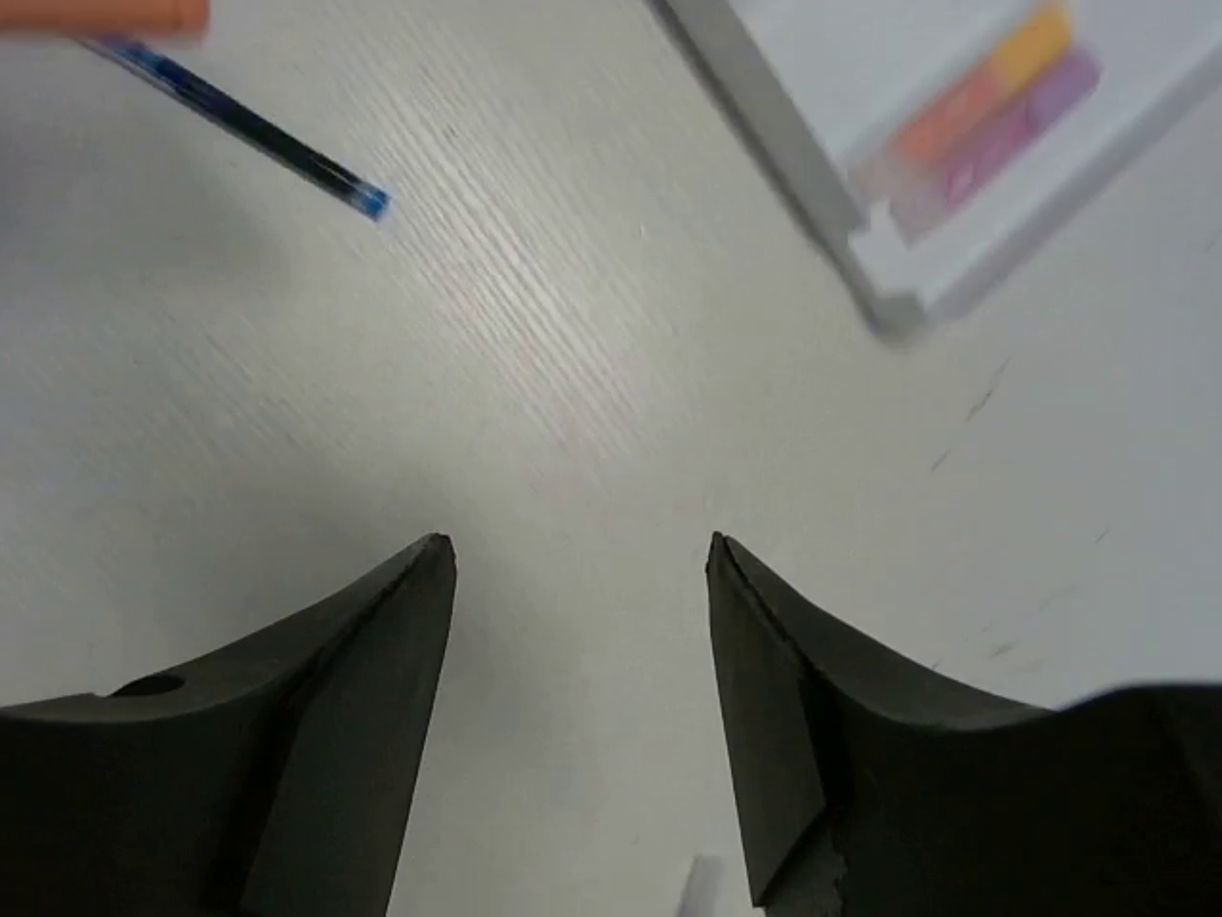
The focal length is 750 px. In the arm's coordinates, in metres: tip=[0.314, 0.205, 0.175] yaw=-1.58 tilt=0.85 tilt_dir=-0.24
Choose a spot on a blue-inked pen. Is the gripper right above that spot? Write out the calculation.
Blue-inked pen: at (172, 77)
Where the gripper would land: (497, 482)
Offset right in the picture ≈ -0.115 m
Offset up in the picture ≈ 0.147 m
Picture right, in the arm's axes = (cos(yaw), sin(yaw)) = (cos(-1.58), sin(-1.58)) = (-0.009, -1.000)
Picture up, in the arm's axes = (-sin(yaw), cos(yaw)) = (1.000, -0.009)
Move = offset right × picture right + offset up × picture up = -0.115 × (-0.009, -1.000) + 0.147 × (1.000, -0.009) = (0.148, 0.114) m
Target = tip + move = (0.314, 0.205) + (0.148, 0.114) = (0.462, 0.319) m
Length of the move = √(0.148² + 0.114²) = 0.187 m
Lined up (within 0.02 m)? 0.187 ≥ 0.02, so no
